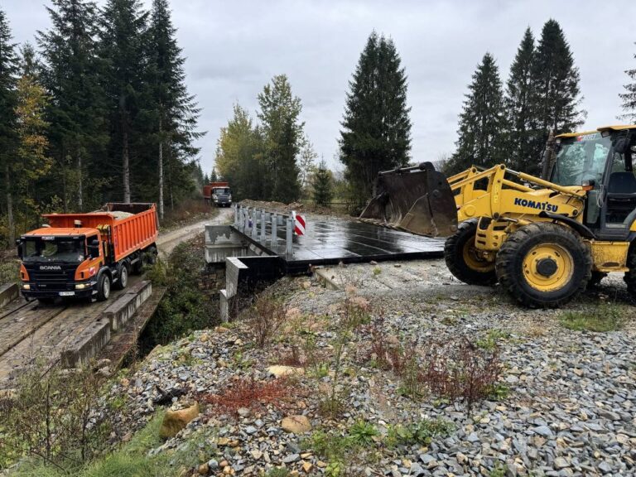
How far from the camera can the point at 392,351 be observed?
4676 millimetres

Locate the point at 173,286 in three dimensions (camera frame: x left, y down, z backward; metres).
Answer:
(5.18, 1.71, -14.88)

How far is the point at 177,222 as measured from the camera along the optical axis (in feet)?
102

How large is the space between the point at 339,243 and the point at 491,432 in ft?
33.0

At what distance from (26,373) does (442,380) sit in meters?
6.28

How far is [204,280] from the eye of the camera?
1648cm

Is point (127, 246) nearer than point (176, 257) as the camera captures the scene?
Yes

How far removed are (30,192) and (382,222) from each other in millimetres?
20956

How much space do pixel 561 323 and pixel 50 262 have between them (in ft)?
37.9

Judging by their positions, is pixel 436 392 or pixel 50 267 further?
pixel 50 267

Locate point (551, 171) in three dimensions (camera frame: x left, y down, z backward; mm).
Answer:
(-4109, -1175, -7309)

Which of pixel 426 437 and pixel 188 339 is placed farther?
pixel 188 339

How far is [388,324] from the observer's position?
5.85m

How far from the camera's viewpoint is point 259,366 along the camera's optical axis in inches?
189

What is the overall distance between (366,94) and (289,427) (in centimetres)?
3152

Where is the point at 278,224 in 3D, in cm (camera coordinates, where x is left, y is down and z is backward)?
(131, -48, -1377)

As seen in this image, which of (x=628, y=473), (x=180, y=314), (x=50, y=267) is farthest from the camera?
(x=180, y=314)

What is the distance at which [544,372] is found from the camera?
165 inches

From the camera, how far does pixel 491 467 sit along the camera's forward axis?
113 inches

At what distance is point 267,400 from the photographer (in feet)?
12.5

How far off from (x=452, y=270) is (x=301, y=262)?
3.48 meters

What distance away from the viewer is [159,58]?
28781 millimetres

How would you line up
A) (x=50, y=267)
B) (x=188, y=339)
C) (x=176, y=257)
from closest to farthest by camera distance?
1. (x=188, y=339)
2. (x=50, y=267)
3. (x=176, y=257)
